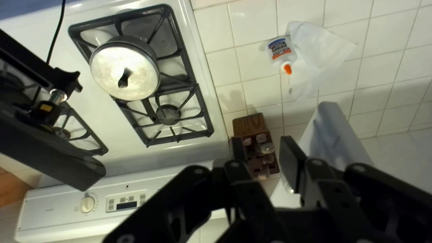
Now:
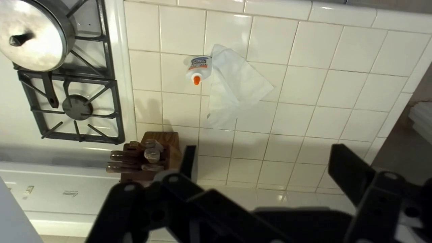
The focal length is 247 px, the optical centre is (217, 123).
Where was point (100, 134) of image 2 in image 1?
[190, 131]
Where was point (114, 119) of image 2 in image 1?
[203, 117]
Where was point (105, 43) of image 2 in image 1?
[183, 54]
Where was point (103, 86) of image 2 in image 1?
[188, 92]
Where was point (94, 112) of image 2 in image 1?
[183, 115]
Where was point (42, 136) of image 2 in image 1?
[147, 145]
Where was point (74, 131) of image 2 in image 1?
[170, 134]
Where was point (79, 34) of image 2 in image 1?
[160, 55]
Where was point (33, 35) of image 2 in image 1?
[131, 72]
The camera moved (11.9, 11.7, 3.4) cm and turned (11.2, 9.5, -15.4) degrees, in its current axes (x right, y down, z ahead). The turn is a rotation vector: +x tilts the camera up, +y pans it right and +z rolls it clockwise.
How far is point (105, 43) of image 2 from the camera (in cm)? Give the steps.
Same point in image 1: (183, 54)
Lens distortion: small
Corrected for the turn = (183, 54) rotated by (-11.2, -9.5, 15.4) degrees = (156, 90)
Parallax in x = 156 - 105 = 51 px
Pixels from centre = 156 - 217 = -61 px
Depth = (focal length · move right - pixels from centre · move ahead) / parallax = (247 · 11.9 - (-61) · 3.4) / 51 = (2939.3 - (-207.4)) / 51 = 3146.7 / 51 = 61.7 cm
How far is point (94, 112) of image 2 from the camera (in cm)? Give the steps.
Same point in image 1: (183, 115)
Lens distortion: small
Corrected for the turn = (183, 115) rotated by (-11.2, -9.5, 15.4) degrees = (137, 149)
Parallax in x = 137 - 94 = 43 px
Pixels from centre = 137 - 217 = -80 px
Depth = (focal length · move right - pixels from centre · move ahead) / parallax = (247 · 11.9 - (-80) · 3.4) / 43 = (2939.3 - (-272)) / 43 = 3211.3 / 43 = 74.7 cm
